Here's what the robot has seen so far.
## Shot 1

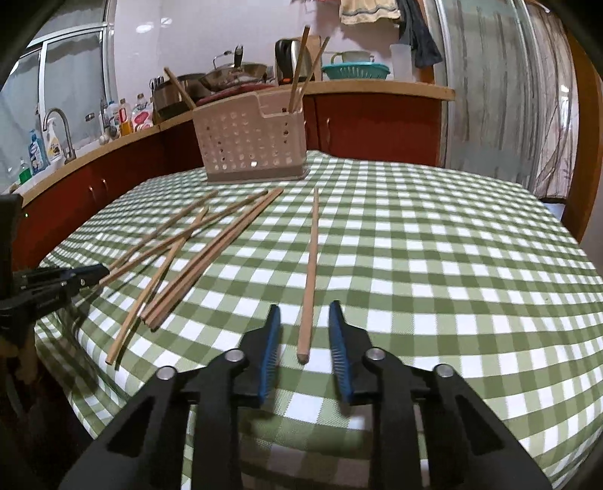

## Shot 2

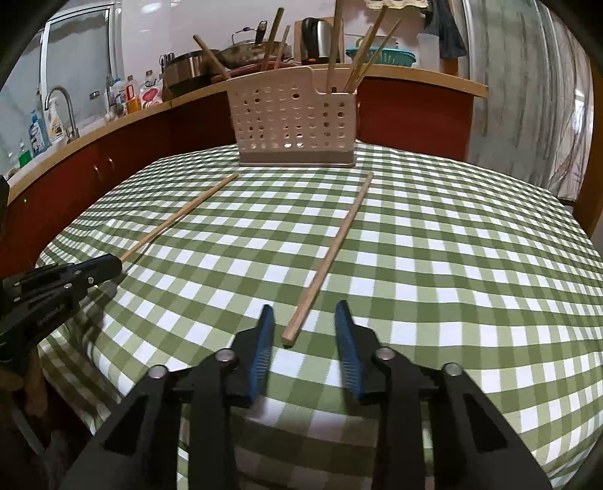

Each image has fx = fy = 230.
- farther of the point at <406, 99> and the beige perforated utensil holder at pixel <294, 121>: The point at <406, 99>.
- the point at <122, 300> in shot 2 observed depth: 15 centimeters.
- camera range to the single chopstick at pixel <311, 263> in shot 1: 17 centimeters.
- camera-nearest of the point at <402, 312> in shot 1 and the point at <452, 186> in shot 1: The point at <402, 312> in shot 1.
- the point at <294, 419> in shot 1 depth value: 9 centimeters.
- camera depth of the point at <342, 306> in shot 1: 14 centimeters.
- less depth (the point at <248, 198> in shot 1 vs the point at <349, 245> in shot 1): The point at <349, 245> in shot 1.
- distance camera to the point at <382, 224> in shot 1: 22 centimeters.
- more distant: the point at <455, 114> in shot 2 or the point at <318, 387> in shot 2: The point at <455, 114> in shot 2.
